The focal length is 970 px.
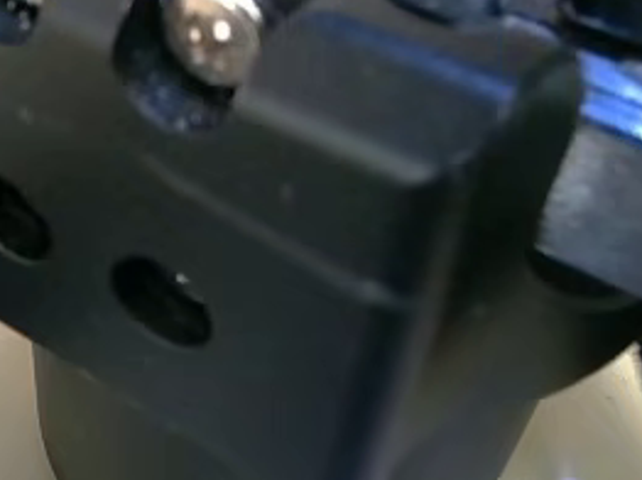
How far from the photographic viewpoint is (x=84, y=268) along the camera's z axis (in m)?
0.05

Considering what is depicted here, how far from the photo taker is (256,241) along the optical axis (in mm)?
48

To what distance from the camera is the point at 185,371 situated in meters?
0.06

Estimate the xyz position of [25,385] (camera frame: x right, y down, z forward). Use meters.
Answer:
(-0.031, 0.015, 0.099)

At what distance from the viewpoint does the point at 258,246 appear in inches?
1.88

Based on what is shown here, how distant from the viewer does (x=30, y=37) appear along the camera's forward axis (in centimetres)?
4.7

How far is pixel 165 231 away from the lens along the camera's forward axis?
0.05m

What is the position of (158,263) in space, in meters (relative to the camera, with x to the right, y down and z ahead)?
(-0.009, 0.001, 0.054)

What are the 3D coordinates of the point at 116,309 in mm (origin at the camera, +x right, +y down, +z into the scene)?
(-12, 4, 54)

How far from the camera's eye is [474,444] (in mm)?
81

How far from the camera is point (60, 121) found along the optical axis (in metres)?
0.05

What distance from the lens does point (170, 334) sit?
0.05 meters
